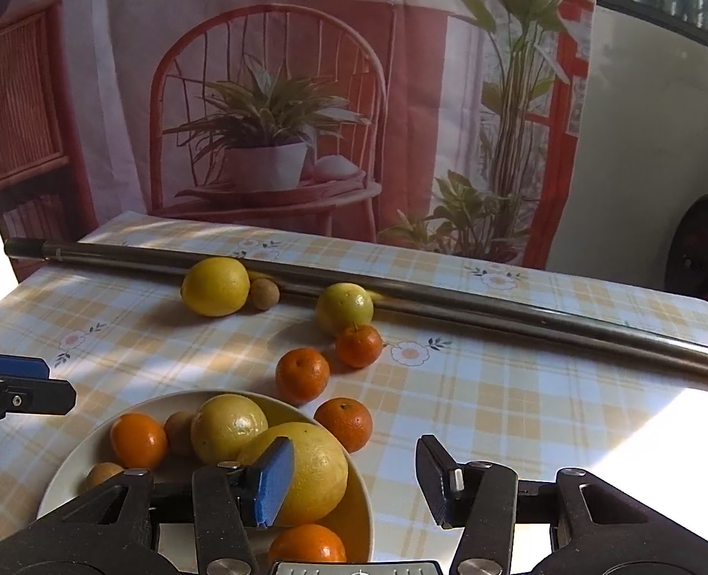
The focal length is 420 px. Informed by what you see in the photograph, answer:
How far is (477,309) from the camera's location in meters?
0.359

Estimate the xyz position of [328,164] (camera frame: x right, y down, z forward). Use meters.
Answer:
(-0.045, -0.224, 0.748)

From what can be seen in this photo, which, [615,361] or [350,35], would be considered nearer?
[615,361]

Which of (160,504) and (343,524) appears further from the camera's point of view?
(343,524)

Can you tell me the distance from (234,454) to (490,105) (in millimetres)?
804

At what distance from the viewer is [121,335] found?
1.170 ft

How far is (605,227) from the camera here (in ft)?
4.065

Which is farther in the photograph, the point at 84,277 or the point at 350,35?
the point at 350,35

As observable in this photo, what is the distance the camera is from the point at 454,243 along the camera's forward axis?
3.054ft

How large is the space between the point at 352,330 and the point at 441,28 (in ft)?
2.075

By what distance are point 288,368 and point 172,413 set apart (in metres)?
0.086

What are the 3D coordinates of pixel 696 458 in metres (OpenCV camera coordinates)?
(0.271, 0.122, 0.233)

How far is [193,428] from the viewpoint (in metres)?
0.227

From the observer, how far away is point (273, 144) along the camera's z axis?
695 mm

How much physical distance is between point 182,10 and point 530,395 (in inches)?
27.34

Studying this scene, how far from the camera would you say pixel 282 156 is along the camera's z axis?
2.332 ft

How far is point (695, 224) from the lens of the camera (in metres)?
0.966

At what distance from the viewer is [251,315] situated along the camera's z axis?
1.259 feet

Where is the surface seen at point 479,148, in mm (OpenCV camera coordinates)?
(256, -293, 825)

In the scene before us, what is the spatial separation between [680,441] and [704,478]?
4.0cm

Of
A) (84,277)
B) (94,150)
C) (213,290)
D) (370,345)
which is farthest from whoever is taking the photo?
(94,150)

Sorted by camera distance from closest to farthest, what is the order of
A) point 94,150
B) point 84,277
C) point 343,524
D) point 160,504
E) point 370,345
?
point 160,504 < point 343,524 < point 370,345 < point 84,277 < point 94,150

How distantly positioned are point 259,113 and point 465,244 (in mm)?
525
